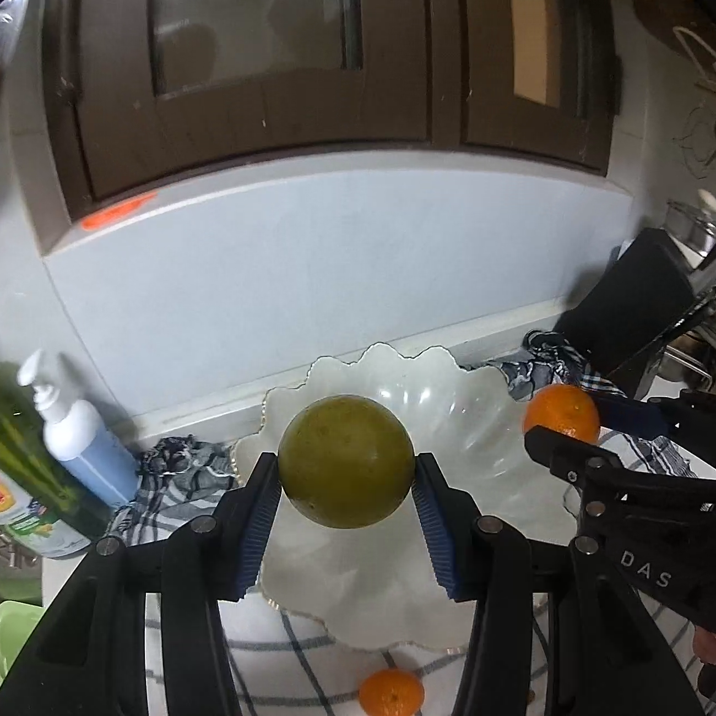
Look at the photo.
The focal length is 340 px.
true width of the yellow-green fruit ... 1.7 inches
closer to viewer the white scalloped bowl vs the yellow-green fruit ... the yellow-green fruit
